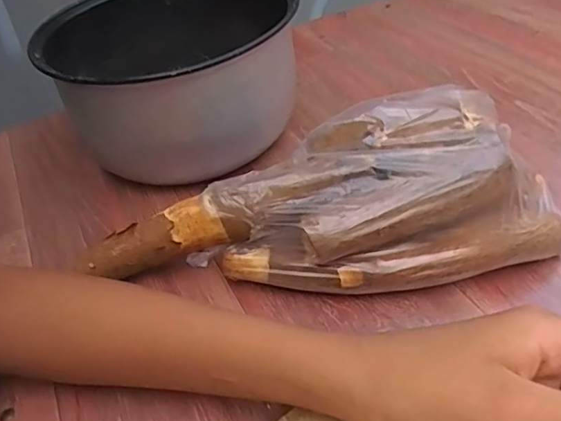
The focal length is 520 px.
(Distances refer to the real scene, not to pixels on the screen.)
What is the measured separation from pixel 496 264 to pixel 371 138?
11.2cm

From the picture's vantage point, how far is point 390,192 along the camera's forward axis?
1.041ft

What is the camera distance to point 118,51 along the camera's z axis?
0.554 meters

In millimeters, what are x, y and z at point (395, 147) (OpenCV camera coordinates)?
(74, -41, 336)

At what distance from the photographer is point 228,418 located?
0.982 ft

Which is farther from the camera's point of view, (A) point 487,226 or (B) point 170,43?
(B) point 170,43

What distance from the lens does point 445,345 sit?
22.3cm

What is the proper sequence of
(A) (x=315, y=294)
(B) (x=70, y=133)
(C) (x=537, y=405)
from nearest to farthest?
1. (C) (x=537, y=405)
2. (A) (x=315, y=294)
3. (B) (x=70, y=133)

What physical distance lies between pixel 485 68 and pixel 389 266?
12.00 inches

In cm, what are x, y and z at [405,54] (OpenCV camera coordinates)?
(14.1, -17.6, 58.6)

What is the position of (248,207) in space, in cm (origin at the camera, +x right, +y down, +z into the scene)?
(-2.1, -0.2, 32.6)

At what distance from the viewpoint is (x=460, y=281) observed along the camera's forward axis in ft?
1.124

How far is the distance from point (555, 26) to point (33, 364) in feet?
2.009

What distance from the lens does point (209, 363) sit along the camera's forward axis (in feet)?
0.881

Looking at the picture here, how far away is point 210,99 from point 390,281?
188 mm

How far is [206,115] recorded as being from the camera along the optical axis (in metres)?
0.402

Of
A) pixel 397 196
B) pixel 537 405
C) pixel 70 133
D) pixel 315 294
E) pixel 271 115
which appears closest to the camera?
pixel 537 405

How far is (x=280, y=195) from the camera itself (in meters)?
0.328

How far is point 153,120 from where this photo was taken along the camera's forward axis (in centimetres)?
39.5

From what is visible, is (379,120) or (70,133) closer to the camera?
(379,120)

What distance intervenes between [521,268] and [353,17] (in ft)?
1.357

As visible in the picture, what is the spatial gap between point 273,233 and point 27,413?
190 millimetres

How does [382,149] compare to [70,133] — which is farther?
[70,133]
